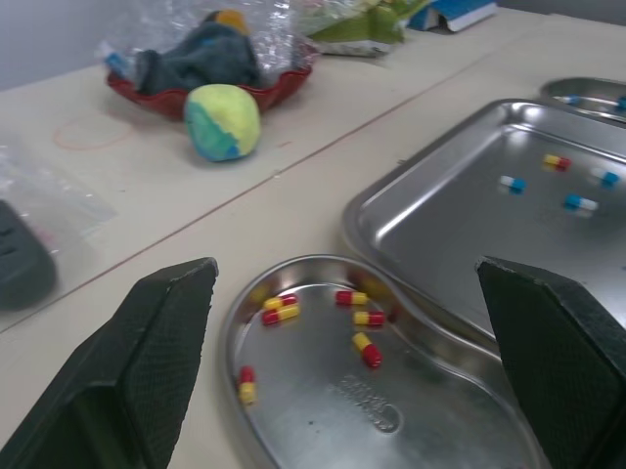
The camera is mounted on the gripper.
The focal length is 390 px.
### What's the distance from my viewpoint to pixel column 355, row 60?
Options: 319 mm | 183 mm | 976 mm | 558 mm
558 mm

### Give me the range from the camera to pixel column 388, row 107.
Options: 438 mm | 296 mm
438 mm

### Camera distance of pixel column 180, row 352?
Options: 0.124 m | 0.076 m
0.076 m

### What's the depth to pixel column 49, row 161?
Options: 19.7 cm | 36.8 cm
36.8 cm

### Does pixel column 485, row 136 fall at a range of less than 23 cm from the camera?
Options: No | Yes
No

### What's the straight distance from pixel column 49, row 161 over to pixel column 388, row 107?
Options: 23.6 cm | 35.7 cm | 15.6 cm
35.7 cm

